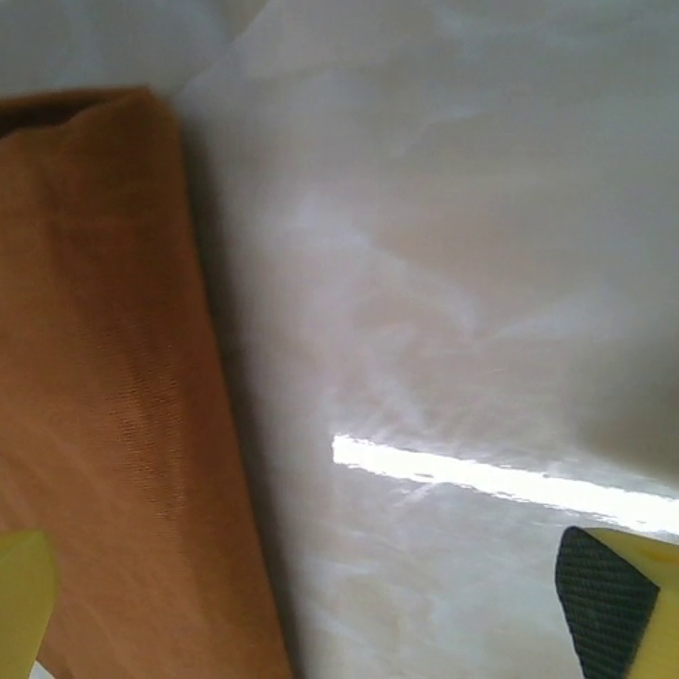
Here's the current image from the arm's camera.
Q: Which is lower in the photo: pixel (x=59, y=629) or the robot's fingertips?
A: Pixel (x=59, y=629) is lower in the photo.
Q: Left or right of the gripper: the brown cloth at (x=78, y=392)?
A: Measured against the claw, the brown cloth lies left.
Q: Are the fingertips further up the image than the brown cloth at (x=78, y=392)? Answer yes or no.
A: No.
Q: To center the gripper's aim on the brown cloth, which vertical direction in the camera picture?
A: Per the wrist feed, pointing the jaws at the brown cloth needs a move up.
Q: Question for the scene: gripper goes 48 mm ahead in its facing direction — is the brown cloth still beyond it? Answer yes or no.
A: No.
